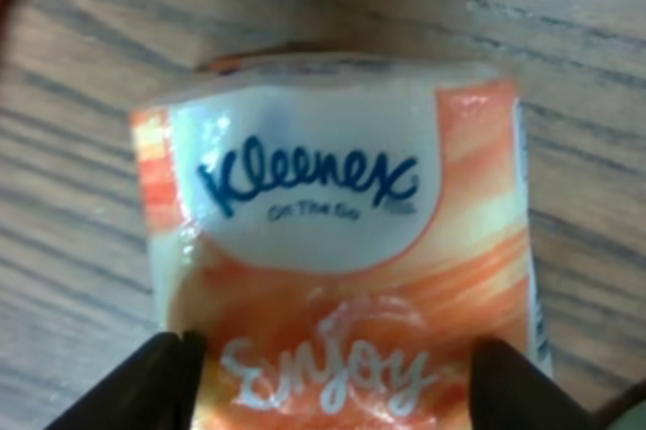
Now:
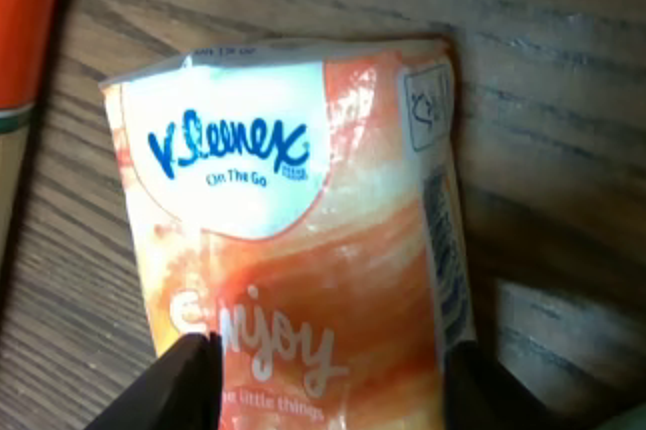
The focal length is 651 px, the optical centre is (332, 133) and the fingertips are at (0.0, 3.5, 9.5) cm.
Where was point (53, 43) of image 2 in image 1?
out of view
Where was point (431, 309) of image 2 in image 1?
[526, 329]
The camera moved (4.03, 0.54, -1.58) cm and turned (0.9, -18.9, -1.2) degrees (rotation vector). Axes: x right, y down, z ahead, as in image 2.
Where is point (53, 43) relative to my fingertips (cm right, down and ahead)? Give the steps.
In image 1: out of view, so can't triangulate
Estimated depth ≈ 14.0 cm
Right of the camera = (x − centre x) × depth / focal length = (53 − 332) × 14.0 / 651 = -6.0 cm
Down from the camera = (y − centre y) × depth / focal length = (43 − 133) × 14.0 / 651 = -1.9 cm
Offset = (right, down, depth) − fingertips = (-6.0, -1.9, 14.0) − (0.0, 3.5, 9.5) = (-6.0, -5.4, 4.5) cm
Between the fingers? no
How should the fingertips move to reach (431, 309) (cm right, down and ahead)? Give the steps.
In image 1: (526, 329)
Lens distortion: small
Corrected for the turn = (526, 329) rotated by (-0.9, 18.9, 1.2) degrees = (793, 383)
Parallax in x = 793 − 431 = 362 px
Pixels from centre = 793 − 332 = 461 px
Depth = (focal length × move right − pixels from centre × move ahead) / parallax = (651 × 4.03 − 461 × (-1.58)) / 362 = (2623.53 − (-728.38)) / 362 = 3351.91 / 362 = 9.3 cm
Right of the camera = (x − centre x) × depth / focal length = (431 − 332) × 9.3 / 651 = 1.4 cm
Down from the camera = (y − centre y) × depth / focal length = (309 − 133) × 9.3 / 651 = 2.5 cm
Offset = (right, down, depth) − fingertips = (1.4, 2.5, 9.3) − (0.0, 3.5, 9.5) = (1.4, -1.0, -0.2) cm
Between the fingers? yes
